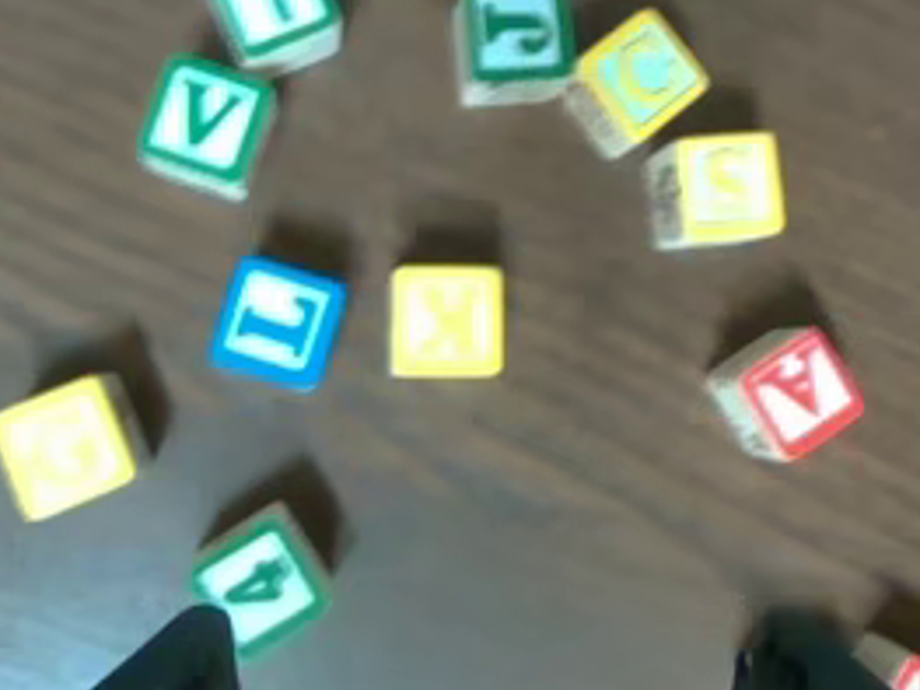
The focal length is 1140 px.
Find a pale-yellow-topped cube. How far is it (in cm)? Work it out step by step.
Location: (446, 345)
Edges: (446, 267), (446, 376)
Size in pixels = 376 - 267 = 109 px
Actual size ≈ 3.0 cm
Distance from the camera = focal length · actual size / size in pixels = 1140 · 3.0 / 109 = 31.4 cm
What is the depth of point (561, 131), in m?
0.356
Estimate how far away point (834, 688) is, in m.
0.077
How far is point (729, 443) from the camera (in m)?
0.356
